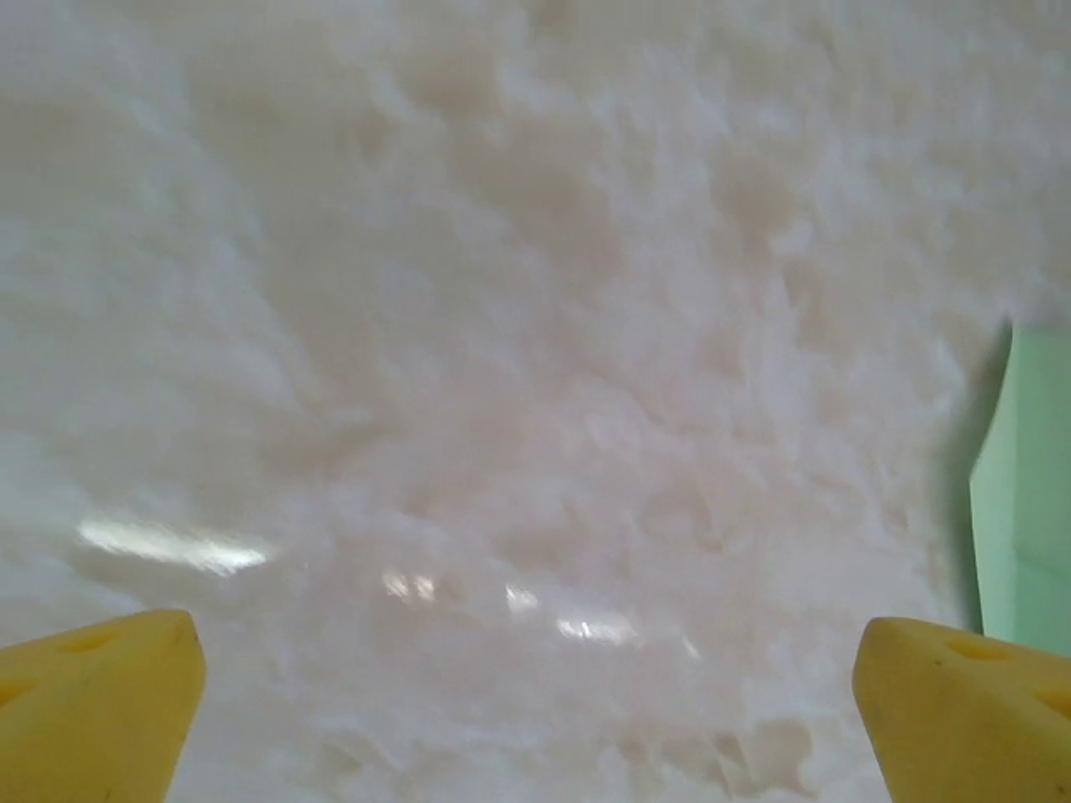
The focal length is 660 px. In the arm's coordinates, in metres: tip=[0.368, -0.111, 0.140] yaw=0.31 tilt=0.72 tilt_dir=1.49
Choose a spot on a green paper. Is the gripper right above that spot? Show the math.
Green paper: pixel (1021, 477)
Spot straight below the gripper: (405, 586)
Gap right in the picture ~ 0.266 m
Gap up in the picture ~ 0.044 m
Picture right, in the arm's axes = (cos(yaw), sin(yaw)) = (cos(0.31), sin(0.31)) = (0.952, 0.305)
Picture up, in the arm's axes = (-sin(yaw), cos(yaw)) = (-0.305, 0.952)
Move = gap right * picture right + gap up * picture up = 0.266 * (0.952, 0.305) + 0.044 * (-0.305, 0.952) = (0.240, 0.123) m
Goal = tip + move = (0.368, -0.111) + (0.240, 0.123) = (0.608, 0.012) m
Distance to move = sqrt(0.240**2 + 0.123**2) = 0.270 m
Lined up (within 0.02 m)? 0.270 >= 0.02, so no
